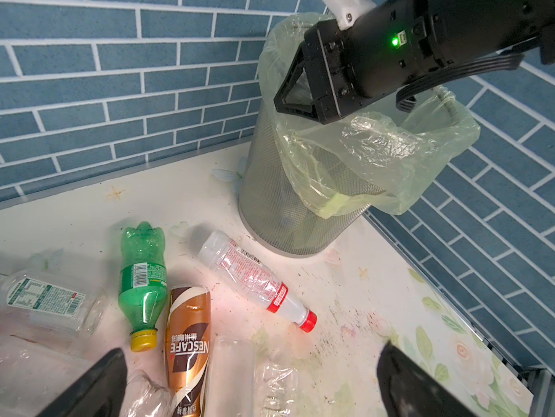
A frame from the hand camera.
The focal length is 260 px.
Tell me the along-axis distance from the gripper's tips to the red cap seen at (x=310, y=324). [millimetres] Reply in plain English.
The fingertips would draw level with the red cap seen at (x=310, y=324) after a forward move of 219 mm.
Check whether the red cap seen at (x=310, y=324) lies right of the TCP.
Yes.
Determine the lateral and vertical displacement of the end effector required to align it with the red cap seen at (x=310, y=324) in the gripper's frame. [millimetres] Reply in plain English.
Aligning the claw with the red cap seen at (x=310, y=324) in the gripper's own frame takes 96 mm right and 240 mm down.
